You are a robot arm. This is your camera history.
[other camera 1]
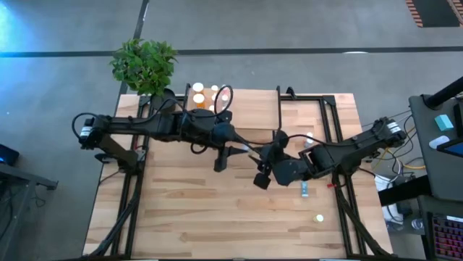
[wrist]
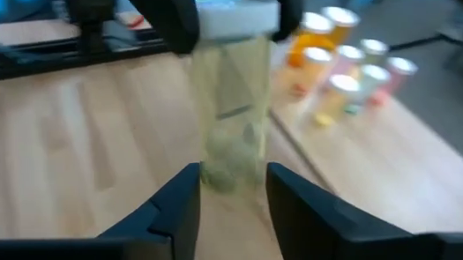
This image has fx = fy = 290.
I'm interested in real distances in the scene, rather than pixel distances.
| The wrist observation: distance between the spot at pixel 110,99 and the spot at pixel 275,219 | 476 mm |
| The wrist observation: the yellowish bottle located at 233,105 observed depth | 85 mm |
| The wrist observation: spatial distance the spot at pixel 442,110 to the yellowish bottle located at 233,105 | 2585 mm |
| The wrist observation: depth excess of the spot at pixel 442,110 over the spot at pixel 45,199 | 1803 mm |
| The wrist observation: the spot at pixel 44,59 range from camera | 502 mm |
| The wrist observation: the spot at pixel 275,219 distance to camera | 96 mm |
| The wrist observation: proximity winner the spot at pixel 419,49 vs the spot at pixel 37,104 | the spot at pixel 37,104 |
